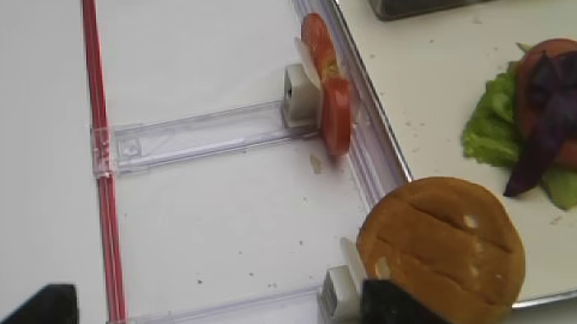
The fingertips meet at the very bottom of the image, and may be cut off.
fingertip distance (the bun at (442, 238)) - 0.20 metres
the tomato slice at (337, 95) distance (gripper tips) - 0.24 metres
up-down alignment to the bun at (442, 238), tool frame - 0.06 metres down
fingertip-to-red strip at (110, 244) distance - 0.25 metres
